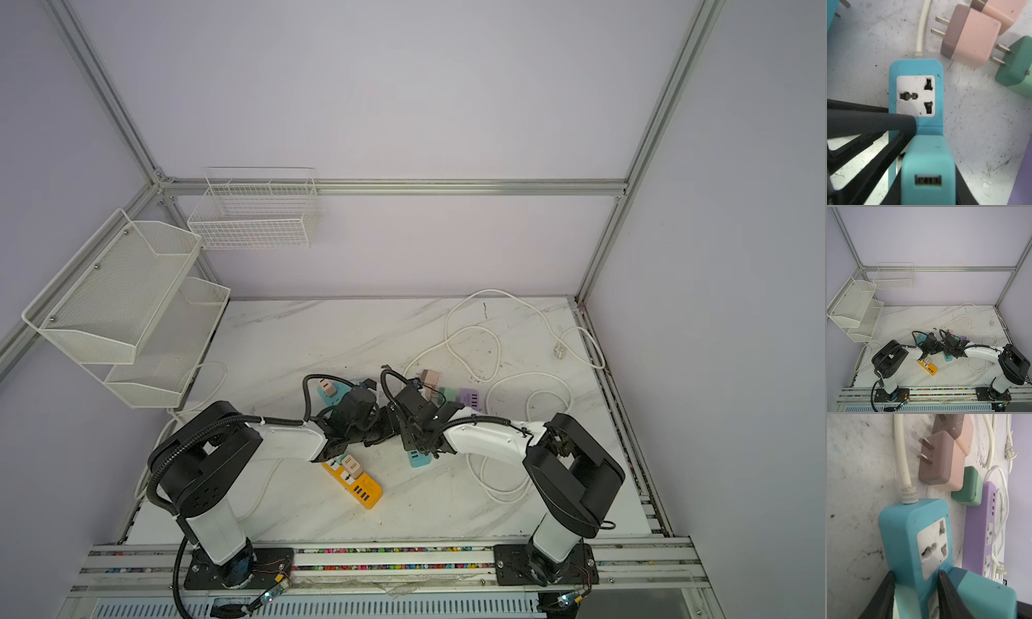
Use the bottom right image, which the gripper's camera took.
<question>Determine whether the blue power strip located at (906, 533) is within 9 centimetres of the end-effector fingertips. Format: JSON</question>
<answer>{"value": true}</answer>
